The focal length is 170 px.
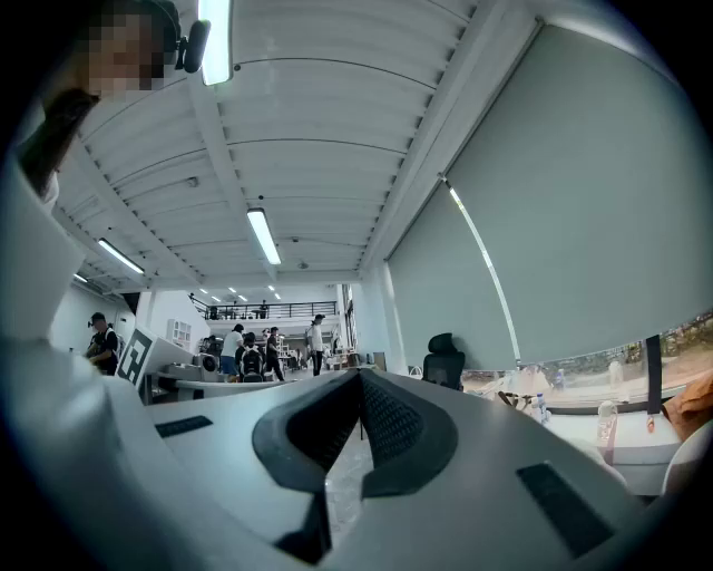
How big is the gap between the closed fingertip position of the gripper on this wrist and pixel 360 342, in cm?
379.7

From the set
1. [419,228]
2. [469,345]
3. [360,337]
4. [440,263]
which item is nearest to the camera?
[469,345]

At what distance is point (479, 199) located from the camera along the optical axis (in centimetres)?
110.1

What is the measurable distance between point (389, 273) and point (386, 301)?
52.1 cm

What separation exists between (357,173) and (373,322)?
2535 millimetres

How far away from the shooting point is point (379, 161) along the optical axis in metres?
1.60

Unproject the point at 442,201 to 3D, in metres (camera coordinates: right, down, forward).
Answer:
(0.873, -0.906, 1.532)

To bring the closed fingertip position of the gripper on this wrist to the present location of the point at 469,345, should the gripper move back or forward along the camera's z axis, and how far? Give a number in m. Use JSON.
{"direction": "forward", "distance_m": 1.177}

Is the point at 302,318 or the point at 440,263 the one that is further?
the point at 302,318

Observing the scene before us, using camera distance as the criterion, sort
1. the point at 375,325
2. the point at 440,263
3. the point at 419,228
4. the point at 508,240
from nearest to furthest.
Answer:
the point at 508,240
the point at 440,263
the point at 419,228
the point at 375,325

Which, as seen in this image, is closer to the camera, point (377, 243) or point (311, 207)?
point (311, 207)

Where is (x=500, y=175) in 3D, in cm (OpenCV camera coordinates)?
(103.5, -82.3, 86.9)

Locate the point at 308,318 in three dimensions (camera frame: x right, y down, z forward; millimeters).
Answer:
(-1288, 765, 4082)

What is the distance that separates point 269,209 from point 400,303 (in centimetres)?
235.9

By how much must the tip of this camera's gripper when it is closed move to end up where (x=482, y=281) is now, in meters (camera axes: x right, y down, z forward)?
(0.994, -0.105, 1.056)

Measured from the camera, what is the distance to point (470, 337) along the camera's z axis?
1.28m

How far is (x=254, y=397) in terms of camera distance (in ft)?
0.20

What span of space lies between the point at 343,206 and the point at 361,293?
7.074ft

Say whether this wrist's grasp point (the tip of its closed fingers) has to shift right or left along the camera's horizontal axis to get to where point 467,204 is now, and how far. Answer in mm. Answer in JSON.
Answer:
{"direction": "right", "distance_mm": 956}

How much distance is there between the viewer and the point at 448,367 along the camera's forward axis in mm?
1296

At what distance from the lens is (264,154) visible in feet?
4.29

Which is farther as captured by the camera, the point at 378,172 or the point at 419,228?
the point at 419,228

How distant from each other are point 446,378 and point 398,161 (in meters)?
2.27

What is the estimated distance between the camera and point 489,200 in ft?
3.33

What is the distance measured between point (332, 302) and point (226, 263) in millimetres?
2610

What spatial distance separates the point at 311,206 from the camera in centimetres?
210.1

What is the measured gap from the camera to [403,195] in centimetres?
186.9
